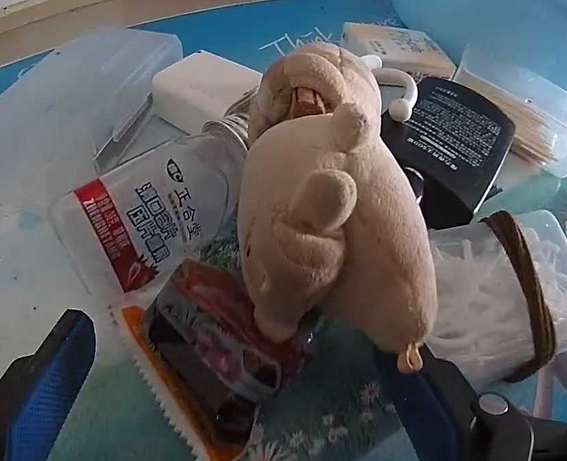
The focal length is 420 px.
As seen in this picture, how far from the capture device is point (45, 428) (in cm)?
7.2

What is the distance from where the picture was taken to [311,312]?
0.099m

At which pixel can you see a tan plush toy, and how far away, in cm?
(332,216), 8.6 cm

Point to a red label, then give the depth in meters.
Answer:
(114, 236), 0.116 meters

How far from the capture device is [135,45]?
0.179 meters

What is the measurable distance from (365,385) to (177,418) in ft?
0.196

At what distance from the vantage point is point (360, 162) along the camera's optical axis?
9.3 centimetres

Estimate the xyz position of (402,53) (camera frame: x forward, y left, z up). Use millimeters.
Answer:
(222, -72, 102)

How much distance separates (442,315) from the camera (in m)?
0.118

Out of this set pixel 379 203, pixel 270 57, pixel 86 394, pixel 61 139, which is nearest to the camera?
pixel 379 203

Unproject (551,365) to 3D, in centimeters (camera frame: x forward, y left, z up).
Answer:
(13.8, -11.0, -5.5)

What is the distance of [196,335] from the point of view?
0.336ft

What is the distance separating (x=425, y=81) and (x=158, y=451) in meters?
0.209

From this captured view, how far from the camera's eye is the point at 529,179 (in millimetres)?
205

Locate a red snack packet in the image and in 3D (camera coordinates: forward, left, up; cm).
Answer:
(221, 361), at (10.0, 1.5, -3.3)

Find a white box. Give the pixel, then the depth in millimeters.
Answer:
(203,87), 170 millimeters

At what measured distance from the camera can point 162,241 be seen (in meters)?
0.128

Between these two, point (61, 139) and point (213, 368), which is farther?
point (61, 139)

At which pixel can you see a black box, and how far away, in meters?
(452, 136), 0.175 meters

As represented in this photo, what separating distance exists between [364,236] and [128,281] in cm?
7.6

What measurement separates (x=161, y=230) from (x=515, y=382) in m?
0.129

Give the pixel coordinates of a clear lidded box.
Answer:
(68, 108)
